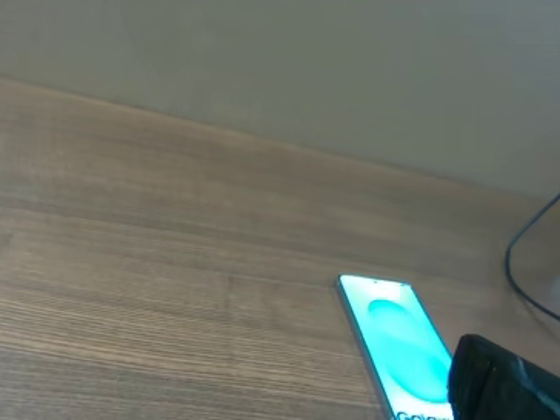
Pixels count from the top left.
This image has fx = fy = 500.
How far is the point at (265, 194) from where the picture was taken? 20.2 in.
How far is the point at (445, 133) from where the picture was taken? 26.7 in.
How far is the point at (288, 386) from where the picture was taken? 12.6 in.
How far is the point at (340, 125) from where the picture was taken? 25.5 in.
How far is the point at (254, 273) from where the picture was taken? 15.9 in.
How far is the point at (128, 394) from where the picture was taken? 10.8 in.
Tell me how far into the scene the point at (423, 310) sits, measured from the camera. 16.7 in.
Please determine how far apart the point at (254, 273) and the point at (128, 394) are. 6.0 in.
